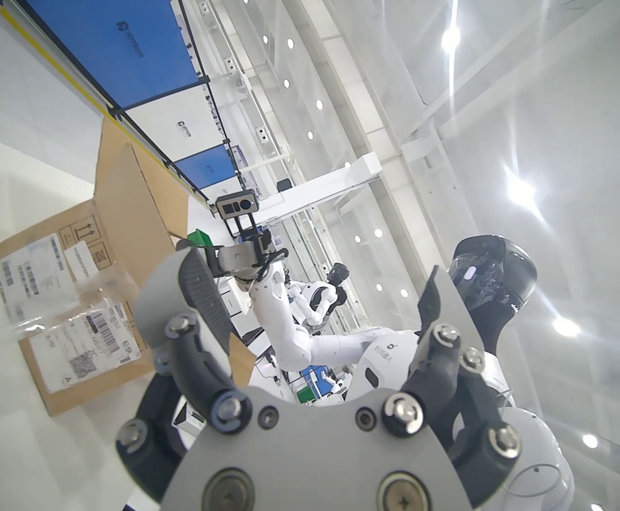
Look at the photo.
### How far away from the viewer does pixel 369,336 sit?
Looks like 0.662m.

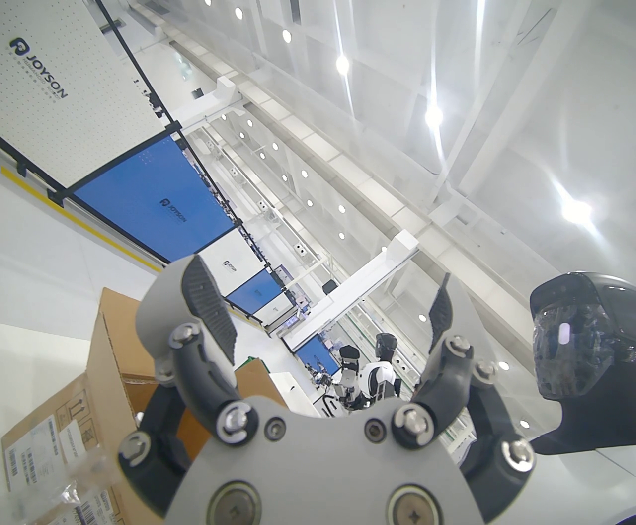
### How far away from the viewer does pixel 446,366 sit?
Looks like 0.076m.

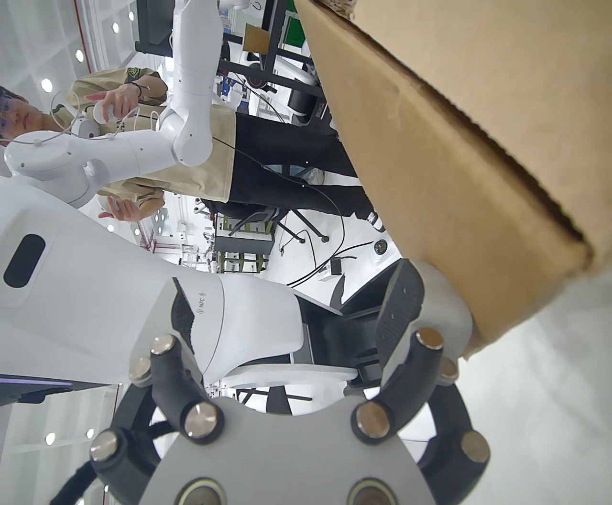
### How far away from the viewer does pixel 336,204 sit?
Looks like 1.111m.

